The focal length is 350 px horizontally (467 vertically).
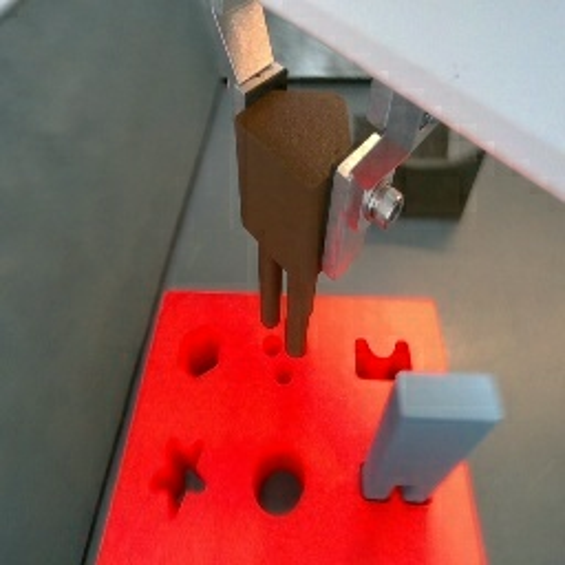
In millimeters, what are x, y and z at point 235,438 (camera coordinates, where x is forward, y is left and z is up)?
(241, 28, -80)

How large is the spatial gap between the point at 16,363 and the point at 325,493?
9.14 inches

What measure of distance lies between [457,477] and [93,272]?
316 millimetres

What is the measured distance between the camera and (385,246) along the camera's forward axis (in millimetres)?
384

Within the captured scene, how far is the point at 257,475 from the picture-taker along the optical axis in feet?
0.782

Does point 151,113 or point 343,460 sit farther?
point 151,113

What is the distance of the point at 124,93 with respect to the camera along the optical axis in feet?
1.297

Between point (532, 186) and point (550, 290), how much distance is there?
0.402 feet

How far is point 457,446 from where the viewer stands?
15.6cm

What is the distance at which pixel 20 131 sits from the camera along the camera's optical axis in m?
0.300

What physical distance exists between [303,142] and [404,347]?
0.194 metres

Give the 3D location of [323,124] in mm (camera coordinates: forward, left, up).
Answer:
(122, -17, 43)

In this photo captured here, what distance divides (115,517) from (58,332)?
126 mm

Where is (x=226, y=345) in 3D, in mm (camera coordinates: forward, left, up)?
(276, 39, -36)

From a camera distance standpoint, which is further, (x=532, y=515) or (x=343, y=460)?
(x=532, y=515)

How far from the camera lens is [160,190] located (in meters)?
0.398

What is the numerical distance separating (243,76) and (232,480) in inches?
7.28

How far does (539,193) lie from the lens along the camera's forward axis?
411mm

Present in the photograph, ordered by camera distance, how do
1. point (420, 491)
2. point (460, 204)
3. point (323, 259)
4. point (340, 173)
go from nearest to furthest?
point (340, 173) < point (323, 259) < point (420, 491) < point (460, 204)

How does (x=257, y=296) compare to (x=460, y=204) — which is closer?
(x=257, y=296)

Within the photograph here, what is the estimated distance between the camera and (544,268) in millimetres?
359

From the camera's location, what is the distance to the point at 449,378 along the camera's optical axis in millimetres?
146

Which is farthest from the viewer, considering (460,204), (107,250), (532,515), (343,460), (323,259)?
(460,204)
